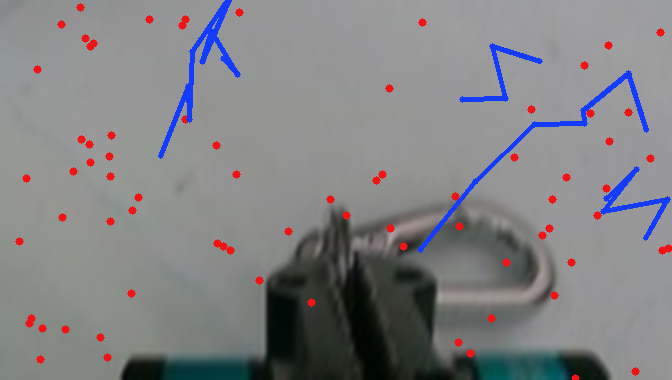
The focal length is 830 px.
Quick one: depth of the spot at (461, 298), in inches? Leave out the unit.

5.7

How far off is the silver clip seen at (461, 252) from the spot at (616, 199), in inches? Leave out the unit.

1.2

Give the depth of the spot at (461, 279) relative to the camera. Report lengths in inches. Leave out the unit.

5.8

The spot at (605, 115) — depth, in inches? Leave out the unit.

6.4

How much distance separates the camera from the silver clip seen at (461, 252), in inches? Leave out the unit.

5.9

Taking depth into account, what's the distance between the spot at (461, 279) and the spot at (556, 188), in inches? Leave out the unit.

1.0

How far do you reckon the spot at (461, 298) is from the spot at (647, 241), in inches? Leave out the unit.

1.4

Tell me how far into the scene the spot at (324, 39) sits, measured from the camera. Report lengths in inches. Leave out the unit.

6.6

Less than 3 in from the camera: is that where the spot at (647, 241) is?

no

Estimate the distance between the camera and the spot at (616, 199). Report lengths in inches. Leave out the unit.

6.1

